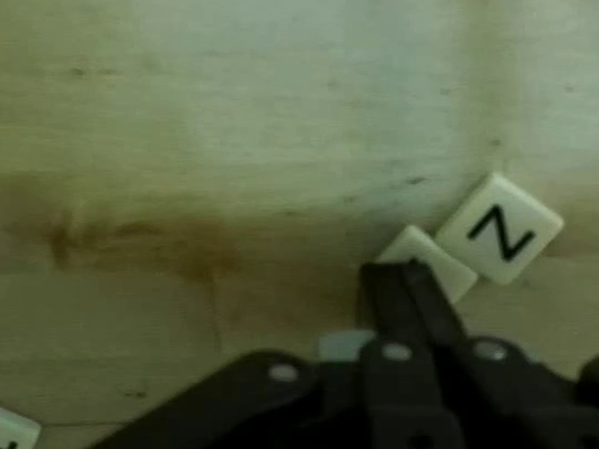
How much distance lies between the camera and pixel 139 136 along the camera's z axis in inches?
6.33

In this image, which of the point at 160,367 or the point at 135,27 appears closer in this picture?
the point at 135,27

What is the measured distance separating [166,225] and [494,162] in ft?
0.22

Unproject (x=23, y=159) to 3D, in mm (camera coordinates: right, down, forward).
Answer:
(-56, -13, 162)

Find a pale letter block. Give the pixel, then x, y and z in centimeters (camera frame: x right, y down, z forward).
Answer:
[446,269], at (3.1, 1.0, 17.4)

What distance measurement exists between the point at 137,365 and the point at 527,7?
0.369 ft

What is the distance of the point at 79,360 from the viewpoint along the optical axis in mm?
184

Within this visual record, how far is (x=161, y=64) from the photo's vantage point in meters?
0.15

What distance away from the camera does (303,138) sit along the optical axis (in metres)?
0.16

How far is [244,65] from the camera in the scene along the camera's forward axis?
15.5cm

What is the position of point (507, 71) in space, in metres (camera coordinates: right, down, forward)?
(0.039, -0.029, 0.157)

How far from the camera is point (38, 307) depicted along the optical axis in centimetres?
17.8

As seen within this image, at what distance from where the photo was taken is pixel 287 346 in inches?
7.23

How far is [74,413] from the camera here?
19.1 centimetres

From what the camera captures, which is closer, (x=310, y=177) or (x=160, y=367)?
(x=310, y=177)

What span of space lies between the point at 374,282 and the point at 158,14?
0.07m

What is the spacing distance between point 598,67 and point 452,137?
0.03m
